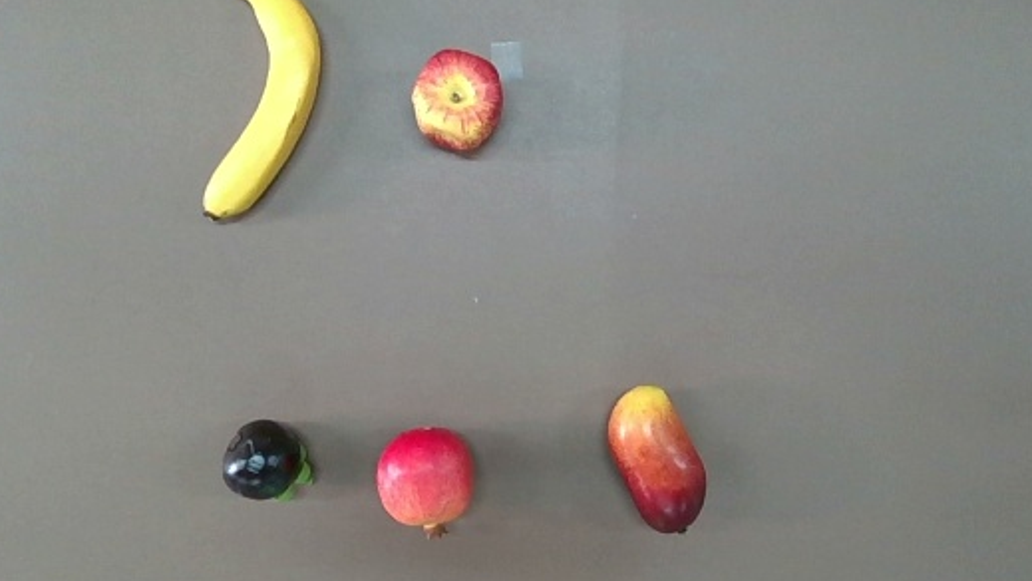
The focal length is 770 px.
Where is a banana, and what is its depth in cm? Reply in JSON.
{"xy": [263, 148], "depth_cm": 59.1}
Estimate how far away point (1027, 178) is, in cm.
62.8
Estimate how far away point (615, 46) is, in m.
0.611
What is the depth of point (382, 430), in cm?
64.9
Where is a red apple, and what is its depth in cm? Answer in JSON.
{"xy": [458, 94], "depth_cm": 56.4}
